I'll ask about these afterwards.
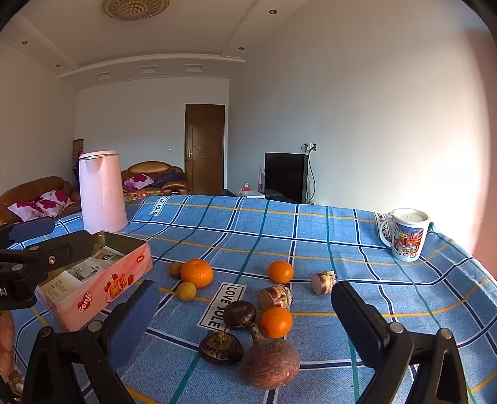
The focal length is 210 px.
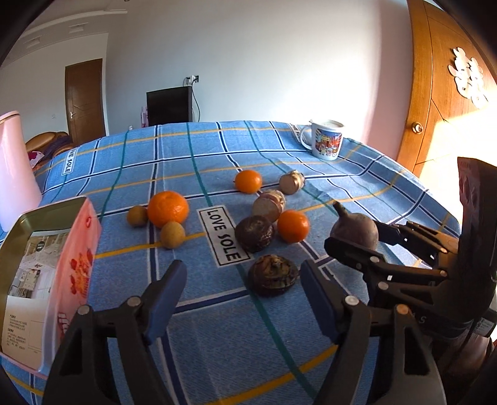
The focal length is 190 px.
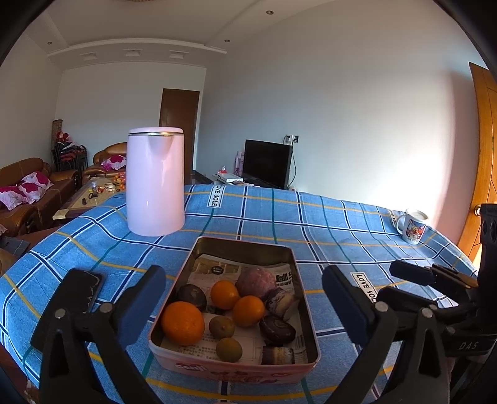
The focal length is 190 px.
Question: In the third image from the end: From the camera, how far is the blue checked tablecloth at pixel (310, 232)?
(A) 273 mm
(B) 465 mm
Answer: B

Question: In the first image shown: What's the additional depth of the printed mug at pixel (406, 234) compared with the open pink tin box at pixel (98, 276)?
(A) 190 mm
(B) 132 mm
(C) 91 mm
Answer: B

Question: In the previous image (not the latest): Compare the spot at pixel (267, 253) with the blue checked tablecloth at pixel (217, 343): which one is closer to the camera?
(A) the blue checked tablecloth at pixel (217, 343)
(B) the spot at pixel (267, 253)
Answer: A

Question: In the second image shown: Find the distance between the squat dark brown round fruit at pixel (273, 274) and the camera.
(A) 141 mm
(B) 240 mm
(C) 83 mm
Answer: A

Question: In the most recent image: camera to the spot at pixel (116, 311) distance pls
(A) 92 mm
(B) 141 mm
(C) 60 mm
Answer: C

